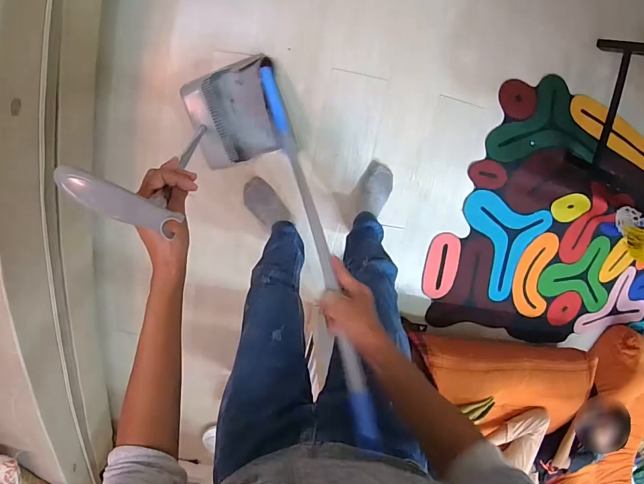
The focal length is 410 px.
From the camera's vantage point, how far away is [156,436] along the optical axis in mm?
342

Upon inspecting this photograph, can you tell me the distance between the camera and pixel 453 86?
993 millimetres

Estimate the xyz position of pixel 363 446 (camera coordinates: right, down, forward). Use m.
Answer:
(0.051, 0.222, 0.412)

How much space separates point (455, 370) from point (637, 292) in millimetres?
916

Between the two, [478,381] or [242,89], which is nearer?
[242,89]

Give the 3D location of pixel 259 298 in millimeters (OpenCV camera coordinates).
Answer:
(-111, 100, 720)

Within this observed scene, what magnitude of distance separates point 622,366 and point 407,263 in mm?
941

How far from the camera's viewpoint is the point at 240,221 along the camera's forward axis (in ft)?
3.515

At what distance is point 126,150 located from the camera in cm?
99.3

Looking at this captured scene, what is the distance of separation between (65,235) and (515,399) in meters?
1.375

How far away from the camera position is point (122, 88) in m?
0.913

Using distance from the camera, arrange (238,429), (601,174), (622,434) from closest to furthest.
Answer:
(238,429) → (601,174) → (622,434)

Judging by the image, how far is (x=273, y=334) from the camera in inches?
25.04

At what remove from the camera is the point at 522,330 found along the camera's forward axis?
1.320 meters

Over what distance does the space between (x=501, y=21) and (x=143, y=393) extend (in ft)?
3.803

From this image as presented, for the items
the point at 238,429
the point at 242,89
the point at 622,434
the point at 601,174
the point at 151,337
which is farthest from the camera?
the point at 622,434

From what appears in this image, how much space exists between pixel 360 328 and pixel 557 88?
0.968 metres

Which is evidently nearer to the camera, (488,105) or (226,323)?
(488,105)

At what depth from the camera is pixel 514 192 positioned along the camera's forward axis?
1122 millimetres

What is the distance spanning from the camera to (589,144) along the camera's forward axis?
1.036m

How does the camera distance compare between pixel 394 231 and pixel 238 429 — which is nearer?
pixel 238 429

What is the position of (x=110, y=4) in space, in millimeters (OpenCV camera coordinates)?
(-501, -601, 801)

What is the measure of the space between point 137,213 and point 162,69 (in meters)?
0.740
